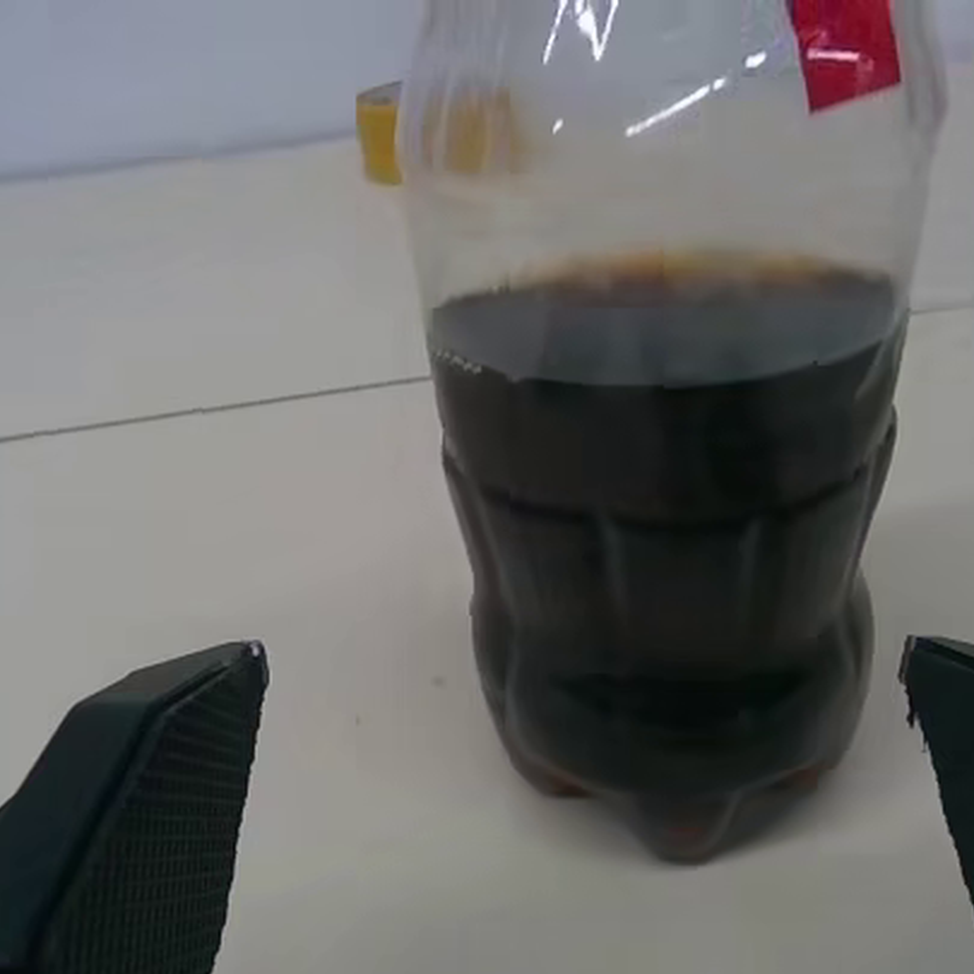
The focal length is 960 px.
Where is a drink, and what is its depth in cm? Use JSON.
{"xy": [614, 499], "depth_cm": 11.8}
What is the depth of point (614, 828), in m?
0.163
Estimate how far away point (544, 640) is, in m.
0.140
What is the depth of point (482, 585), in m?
0.151
